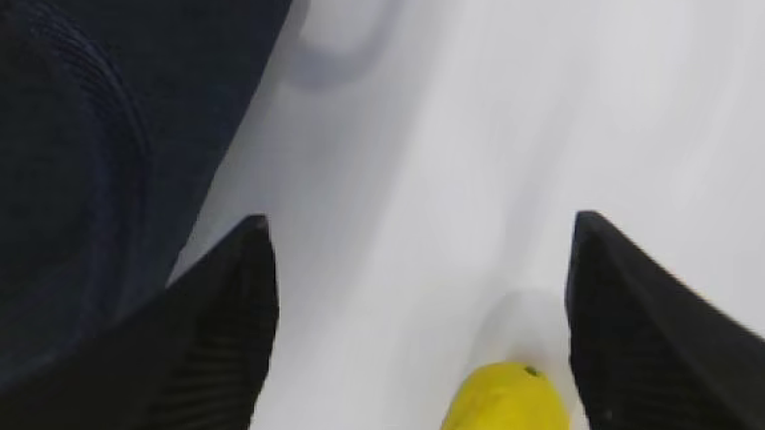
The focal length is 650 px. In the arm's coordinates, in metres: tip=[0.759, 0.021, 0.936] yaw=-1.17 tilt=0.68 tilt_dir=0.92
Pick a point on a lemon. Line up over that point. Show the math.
Lemon: pixel (507, 418)
Where the gripper would land: (552, 237)
Offset right in the image ≈ -0.010 m
Offset up in the image ≈ -0.057 m
Image right, in the arm's axes = (cos(yaw), sin(yaw)) = (cos(-1.17), sin(-1.17)) = (0.390, -0.921)
Image up, in the arm's axes = (-sin(yaw), cos(yaw)) = (0.921, 0.390)
Move = offset right * image right + offset up * image up = -0.010 * (0.390, -0.921) + (-0.057) * (0.921, 0.390) = (-0.056, -0.013) m
Target = tip + move = (0.759, 0.021) + (-0.056, -0.013) = (0.703, 0.008) m
Length of the move = sqrt((-0.056)^2 + (-0.013)^2) = 0.057 m
Lined up before moving (within 0.02 m)? 0.057 >= 0.02, so no
